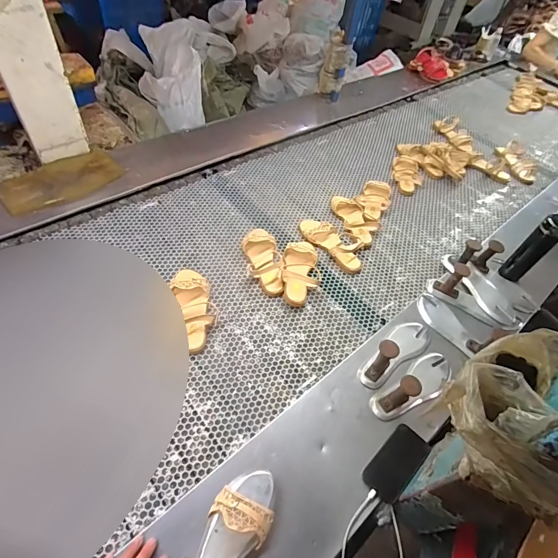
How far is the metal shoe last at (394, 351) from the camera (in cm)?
82.2
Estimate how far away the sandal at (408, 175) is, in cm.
139.9
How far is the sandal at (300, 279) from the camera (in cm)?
100.6
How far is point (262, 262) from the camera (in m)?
0.99
